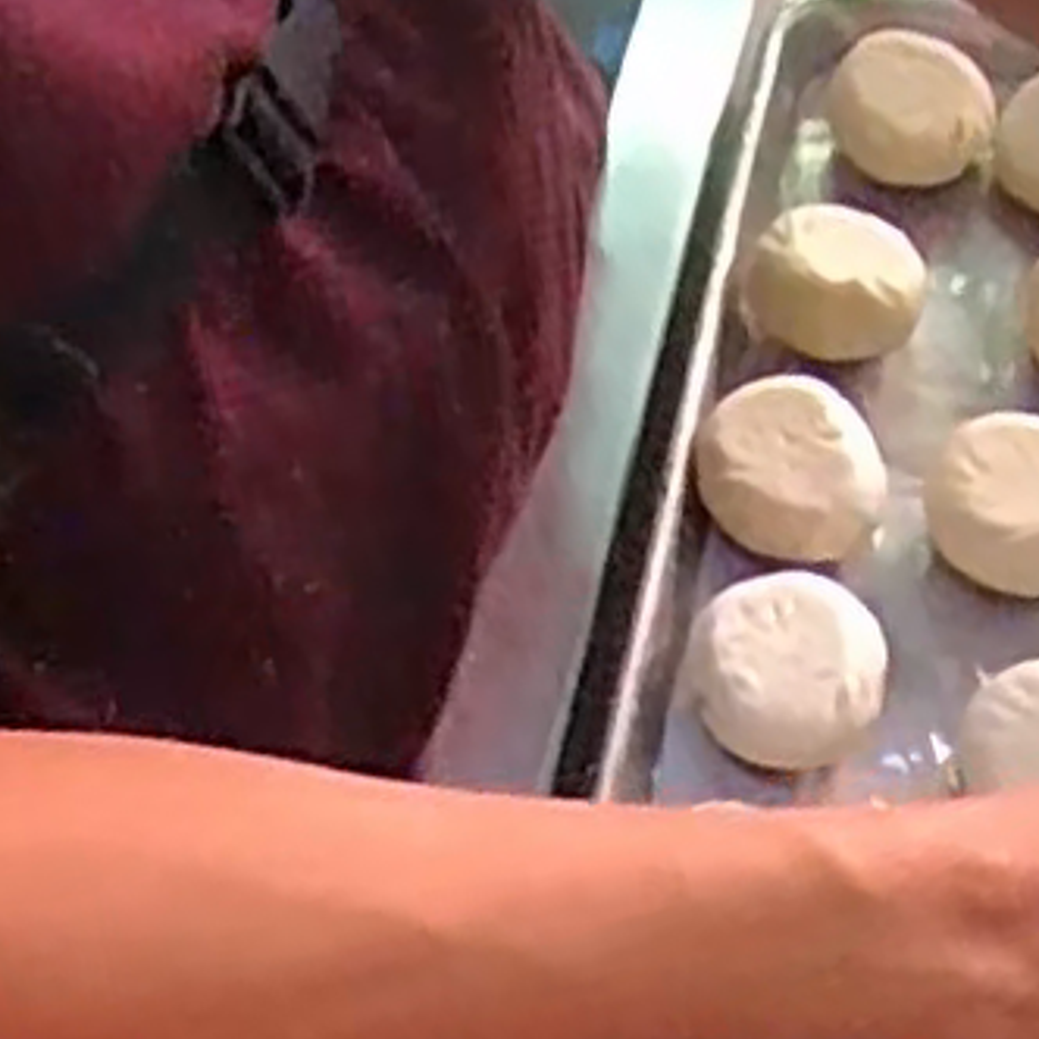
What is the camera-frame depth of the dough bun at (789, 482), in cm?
57.1
